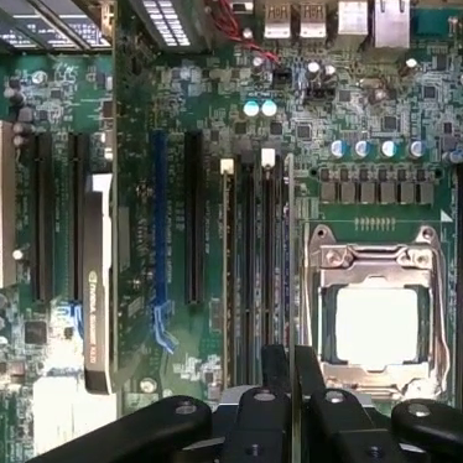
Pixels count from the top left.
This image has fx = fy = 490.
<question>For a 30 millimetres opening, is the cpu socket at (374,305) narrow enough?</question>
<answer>No</answer>
